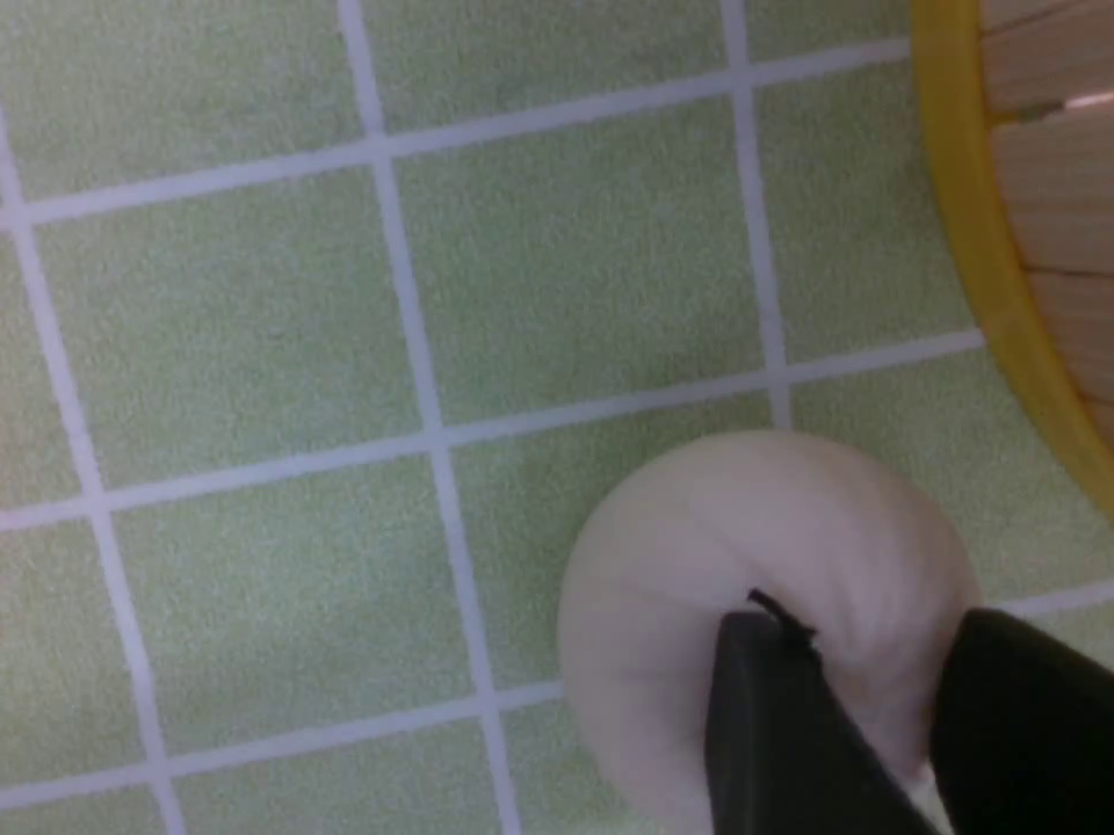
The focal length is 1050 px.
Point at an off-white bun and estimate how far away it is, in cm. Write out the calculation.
Position in the image: (764, 512)
Edge pixels: (562, 667), (972, 576)
Size in pixels = √((972 - 562)² + (667 - 576)²) = 420 px
Actual size ≈ 4.8 cm
Depth = focal length · actual size / size in pixels = 1050 · 4.8 / 420 = 12.0 cm
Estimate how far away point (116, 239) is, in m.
0.139
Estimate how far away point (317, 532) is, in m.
0.147
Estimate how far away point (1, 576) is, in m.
0.147
